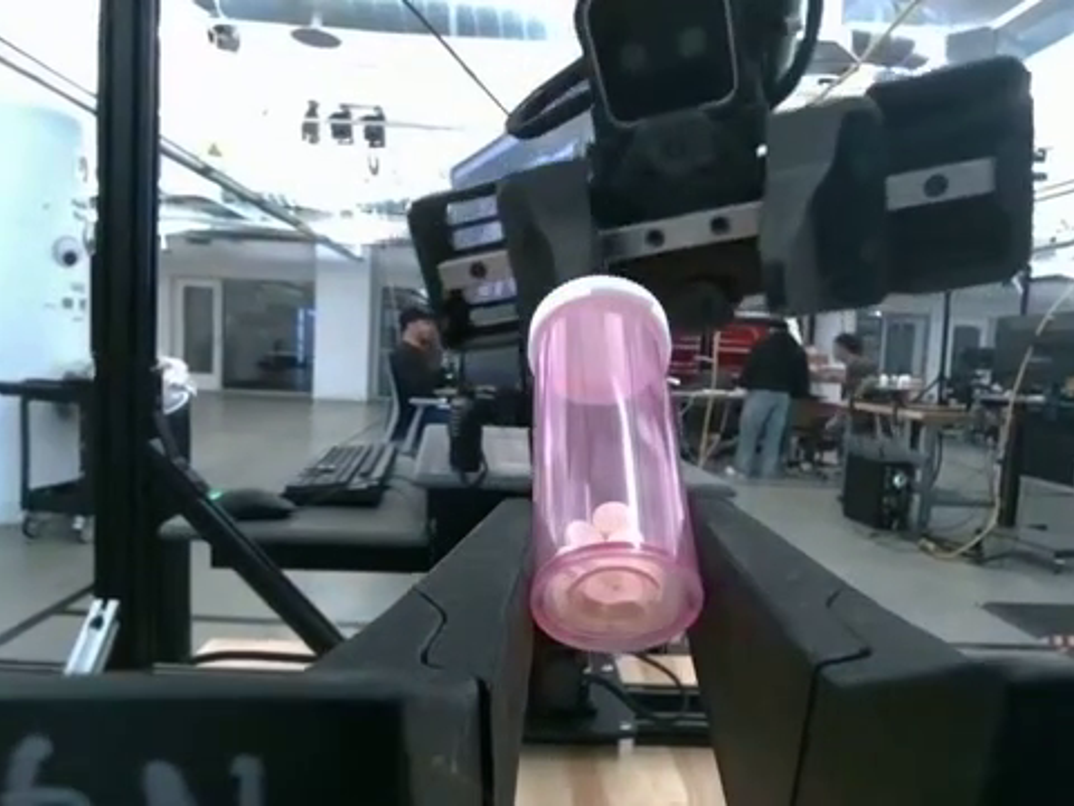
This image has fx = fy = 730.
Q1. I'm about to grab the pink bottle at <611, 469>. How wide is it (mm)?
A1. 21 millimetres.

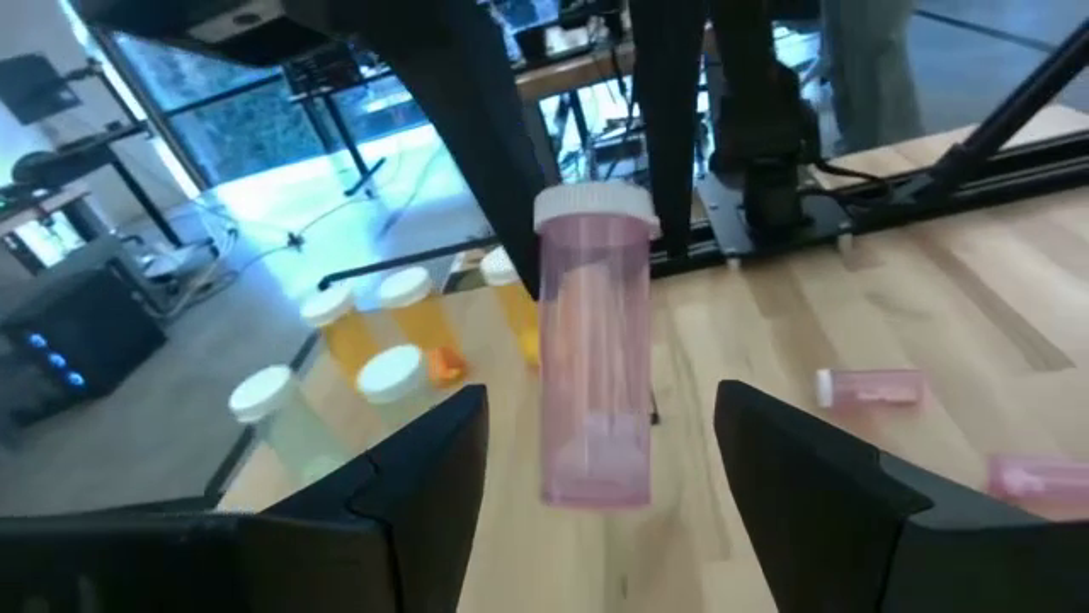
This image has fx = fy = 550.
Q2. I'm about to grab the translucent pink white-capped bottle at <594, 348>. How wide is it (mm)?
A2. 21 millimetres.

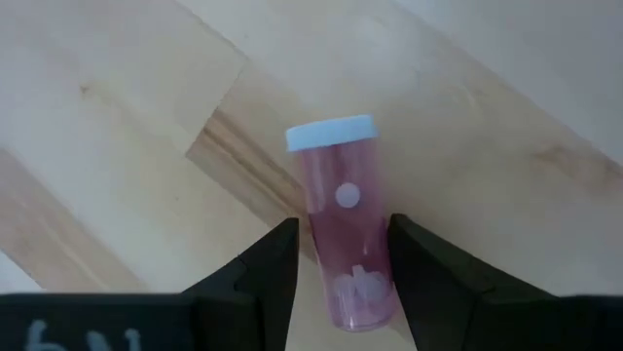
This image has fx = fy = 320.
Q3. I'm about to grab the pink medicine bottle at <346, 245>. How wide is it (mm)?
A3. 24 millimetres.

